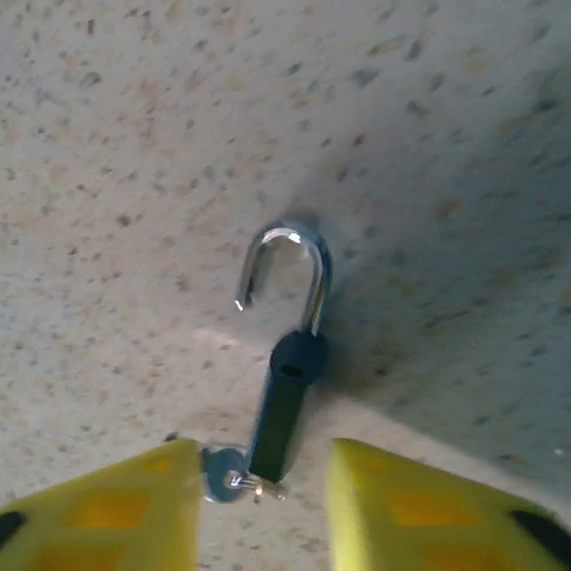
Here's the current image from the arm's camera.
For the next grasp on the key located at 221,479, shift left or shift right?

left

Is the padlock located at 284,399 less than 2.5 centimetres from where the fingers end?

yes

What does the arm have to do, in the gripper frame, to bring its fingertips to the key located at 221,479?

1.1 centimetres to the left, 3.3 centimetres down, 2.5 centimetres forward

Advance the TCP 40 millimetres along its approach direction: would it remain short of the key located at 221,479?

no

